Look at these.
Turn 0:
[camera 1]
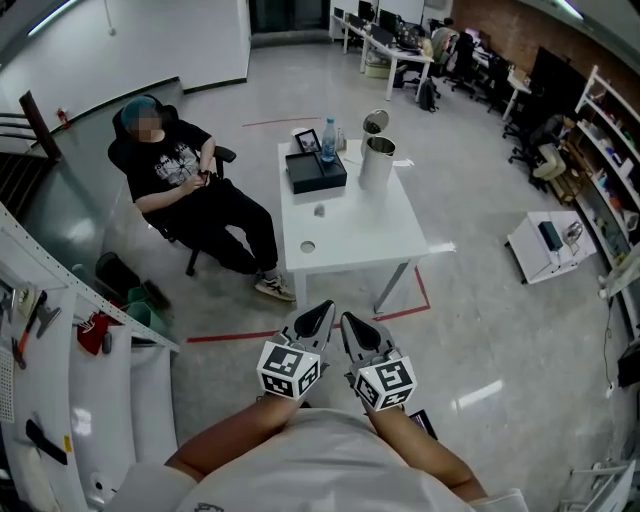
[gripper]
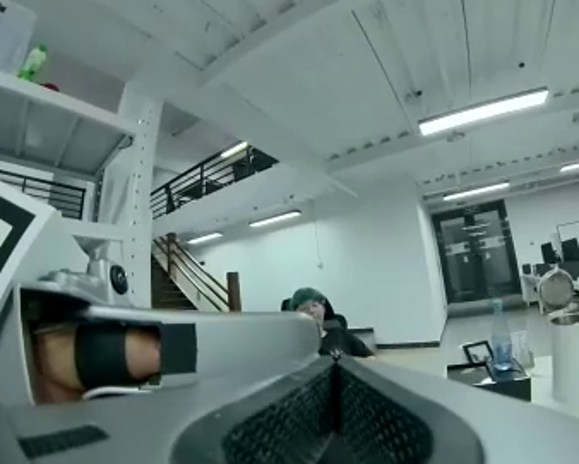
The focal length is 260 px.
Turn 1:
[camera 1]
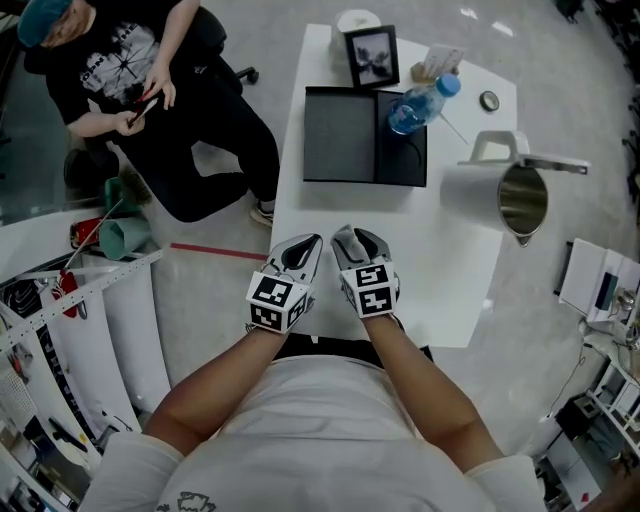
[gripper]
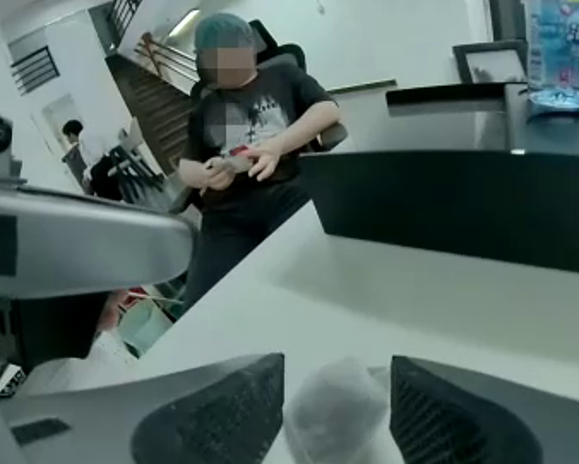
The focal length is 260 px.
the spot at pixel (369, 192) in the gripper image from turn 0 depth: 4.34 metres
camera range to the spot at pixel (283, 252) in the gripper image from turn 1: 0.24 metres
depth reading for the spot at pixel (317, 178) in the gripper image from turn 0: 3.56 metres
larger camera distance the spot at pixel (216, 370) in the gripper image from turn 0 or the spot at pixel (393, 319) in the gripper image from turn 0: the spot at pixel (393, 319) in the gripper image from turn 0
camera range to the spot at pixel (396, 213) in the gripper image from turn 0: 4.01 metres
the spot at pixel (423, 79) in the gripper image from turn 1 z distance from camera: 2.72 metres
